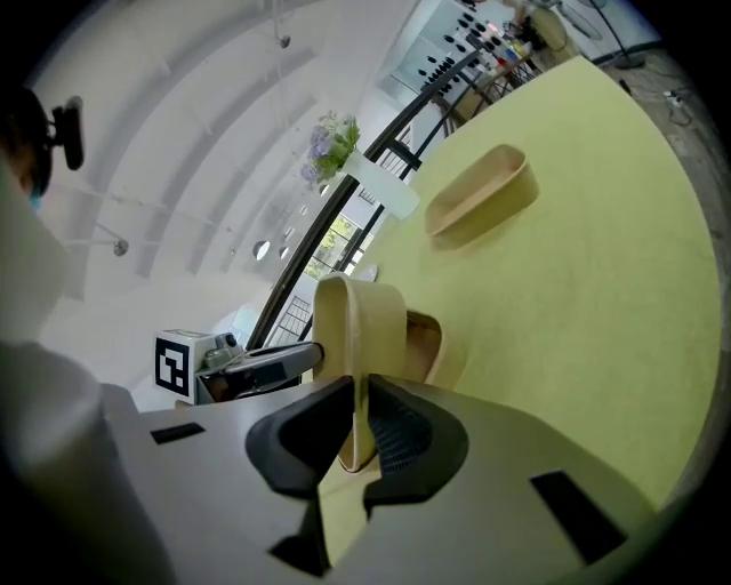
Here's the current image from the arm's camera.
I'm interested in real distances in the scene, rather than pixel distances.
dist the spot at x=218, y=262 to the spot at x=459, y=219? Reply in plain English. The distance from the spot at x=218, y=262 to the spot at x=459, y=219 is 545.7 cm.
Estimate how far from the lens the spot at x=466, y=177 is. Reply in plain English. From the viewpoint of this photo, the spot at x=466, y=177 is 22.6 cm away.
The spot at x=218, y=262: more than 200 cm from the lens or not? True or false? true
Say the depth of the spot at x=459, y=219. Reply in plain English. From the lens, the spot at x=459, y=219 is about 18.7 cm away.
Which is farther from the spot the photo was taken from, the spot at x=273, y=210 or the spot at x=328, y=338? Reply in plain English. Comparing how far the spot at x=273, y=210 and the spot at x=328, y=338 are from the camera, the farther is the spot at x=273, y=210.
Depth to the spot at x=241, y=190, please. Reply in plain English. The depth at the spot at x=241, y=190 is 331.0 cm.
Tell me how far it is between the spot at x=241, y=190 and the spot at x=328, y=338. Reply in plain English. The distance of the spot at x=241, y=190 from the spot at x=328, y=338 is about 490.1 cm.
